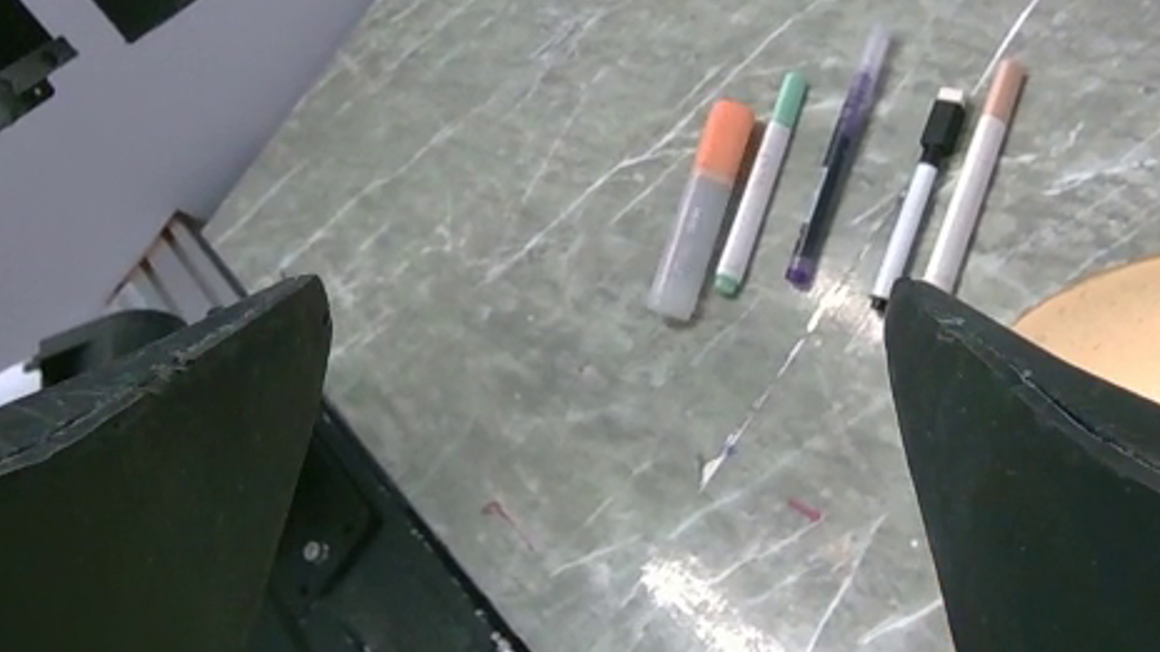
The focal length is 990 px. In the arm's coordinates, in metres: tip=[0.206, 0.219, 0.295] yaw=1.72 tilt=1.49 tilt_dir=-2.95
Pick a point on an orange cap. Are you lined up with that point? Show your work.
Orange cap: pixel (731, 123)
Going straight down, the gripper lands at: (1056, 616)
Error right in the picture ≈ -0.103 m
Error up in the picture ≈ 0.247 m
Picture right, in the arm's axes = (cos(yaw), sin(yaw)) = (cos(1.72), sin(1.72)) = (-0.149, 0.989)
Picture up, in the arm's axes = (-sin(yaw), cos(yaw)) = (-0.989, -0.149)
Move = error right × picture right + error up × picture up = -0.103 × (-0.149, 0.989) + 0.247 × (-0.989, -0.149) = (-0.229, -0.139) m
New position = tip + move = (0.206, 0.219) + (-0.229, -0.139) = (-0.023, 0.080) m
Distance to move = √((-0.229)² + (-0.139)²) = 0.268 m
Lined up (within 0.02 m)? 0.268 ≥ 0.02, so no
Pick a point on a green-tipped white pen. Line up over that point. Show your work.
Green-tipped white pen: pixel (793, 93)
Going straight down, the gripper lands at: (1056, 616)
Error right in the picture ≈ -0.071 m
Error up in the picture ≈ 0.260 m
Picture right, in the arm's axes = (cos(yaw), sin(yaw)) = (cos(1.72), sin(1.72)) = (-0.149, 0.989)
Picture up, in the arm's axes = (-sin(yaw), cos(yaw)) = (-0.989, -0.149)
Move = error right × picture right + error up × picture up = -0.071 × (-0.149, 0.989) + 0.260 × (-0.989, -0.149) = (-0.247, -0.109) m
New position = tip + move = (0.206, 0.219) + (-0.247, -0.109) = (-0.041, 0.110) m
Distance to move = √((-0.247)² + (-0.109)²) = 0.270 m
Lined up before moving (within 0.02 m)? 0.270 ≥ 0.02, so no
